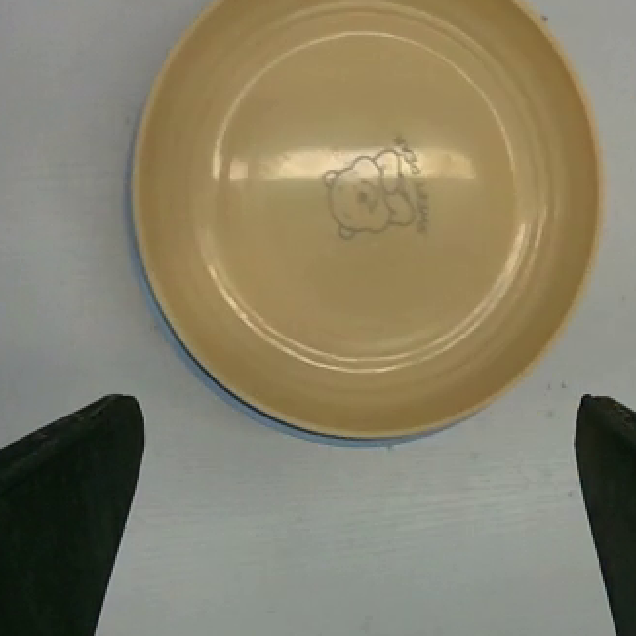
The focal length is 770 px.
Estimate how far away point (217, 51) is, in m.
0.302
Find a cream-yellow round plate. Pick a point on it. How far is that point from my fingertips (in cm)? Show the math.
Where the fingertips would meet: at (355, 412), depth ≈ 14.9 cm
Cream-yellow round plate: at (365, 201), depth ≈ 33.8 cm
Ahead = object depth − fingertip depth = 33.8 − 14.9 = 18.9 cm
Right of the fingertips ≈ -0.3 cm
Down from the fingertips ≈ -7.2 cm
Distance = √(ahead² + right² + down²) = √(18.9² + (-0.3)² + (-7.2)²) = 20.2 cm
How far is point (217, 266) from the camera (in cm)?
31.8
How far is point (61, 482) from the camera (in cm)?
11.4
